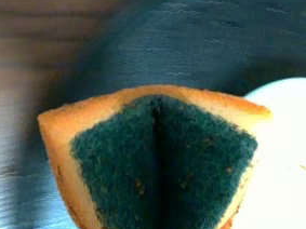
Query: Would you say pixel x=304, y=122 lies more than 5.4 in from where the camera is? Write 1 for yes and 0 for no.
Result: 1
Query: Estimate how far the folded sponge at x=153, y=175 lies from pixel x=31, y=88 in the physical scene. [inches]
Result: ~5.0 in
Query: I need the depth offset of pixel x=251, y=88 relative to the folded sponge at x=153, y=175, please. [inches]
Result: ~6.3 in
